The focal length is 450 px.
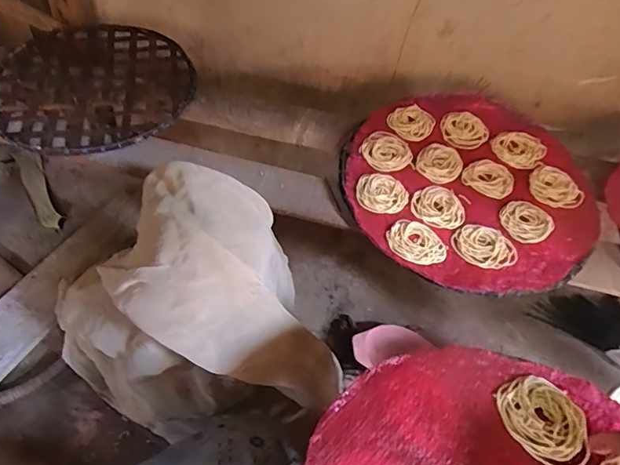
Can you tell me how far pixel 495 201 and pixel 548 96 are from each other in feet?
1.251

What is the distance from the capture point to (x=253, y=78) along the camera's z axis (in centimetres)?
105.1

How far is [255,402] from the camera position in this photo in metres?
0.658

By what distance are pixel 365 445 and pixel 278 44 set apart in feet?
2.796

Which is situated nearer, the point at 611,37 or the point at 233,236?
the point at 233,236

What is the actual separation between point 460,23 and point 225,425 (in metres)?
0.804

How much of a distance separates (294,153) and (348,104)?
0.694ft

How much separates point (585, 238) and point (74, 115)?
2.556ft

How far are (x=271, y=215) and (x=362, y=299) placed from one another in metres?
0.434

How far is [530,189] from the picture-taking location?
2.276 ft

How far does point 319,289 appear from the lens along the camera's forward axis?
97.7cm

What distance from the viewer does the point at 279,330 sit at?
0.542m

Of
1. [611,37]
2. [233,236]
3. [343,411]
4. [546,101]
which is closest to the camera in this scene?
[343,411]

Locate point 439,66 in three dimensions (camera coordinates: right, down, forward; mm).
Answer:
(251, -329, 930)

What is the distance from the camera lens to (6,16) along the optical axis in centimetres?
74.3

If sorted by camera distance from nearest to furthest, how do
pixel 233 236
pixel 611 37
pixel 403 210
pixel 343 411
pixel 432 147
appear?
pixel 343 411
pixel 233 236
pixel 403 210
pixel 432 147
pixel 611 37

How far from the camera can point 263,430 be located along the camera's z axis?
0.519 metres

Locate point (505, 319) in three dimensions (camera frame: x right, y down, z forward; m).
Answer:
(0.398, 0.181, 0.995)

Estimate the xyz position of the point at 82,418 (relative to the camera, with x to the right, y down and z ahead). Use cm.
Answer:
(-38.9, 31.9, 72.2)

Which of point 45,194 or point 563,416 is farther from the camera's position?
point 45,194

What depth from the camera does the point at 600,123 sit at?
3.059 feet

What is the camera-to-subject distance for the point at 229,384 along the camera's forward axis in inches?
23.83

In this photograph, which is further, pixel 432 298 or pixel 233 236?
pixel 432 298
